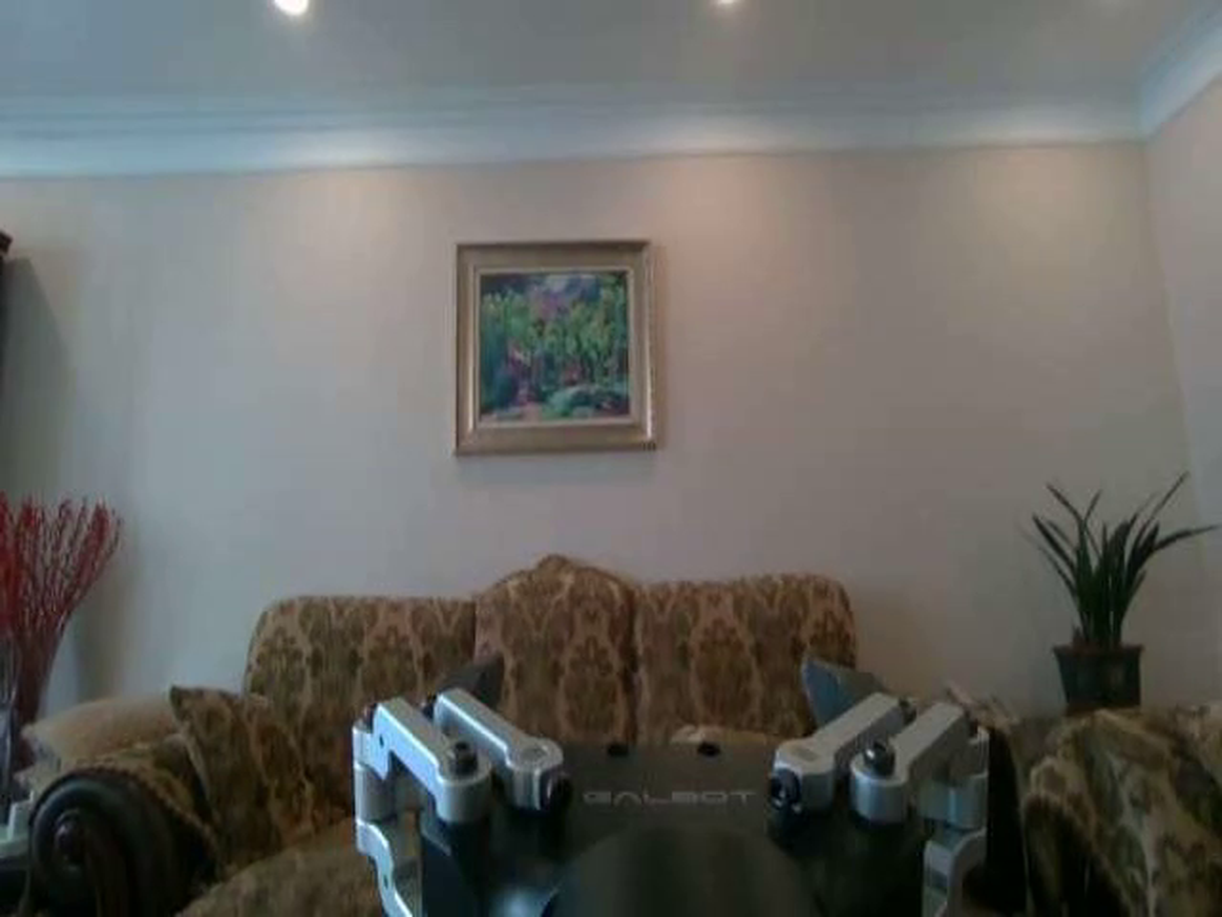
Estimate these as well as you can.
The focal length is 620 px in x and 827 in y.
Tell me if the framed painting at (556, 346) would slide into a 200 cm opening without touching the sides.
yes
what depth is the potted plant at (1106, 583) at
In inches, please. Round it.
85 in
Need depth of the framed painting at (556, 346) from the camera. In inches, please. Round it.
97 in
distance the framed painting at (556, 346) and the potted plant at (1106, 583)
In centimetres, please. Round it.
208 cm
